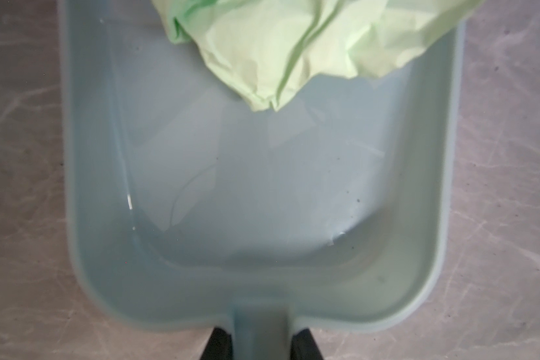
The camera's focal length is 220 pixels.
**Figure out the distance from the fingertips to the crumpled pale green paper scrap at (294, 44). A rough figure will do. Write numbers in words.**
Nine centimetres.

**what's the forward distance to the pale blue dustpan at (260, 197) from the fingertips along the gripper's pointing direction
A rough figure will do. Write numbers in words.**
Two centimetres.

**pointing at the pale blue dustpan at (260, 197): required horizontal and vertical move
A rough figure will do. Write numbers in words.**
Zero centimetres right, four centimetres up.

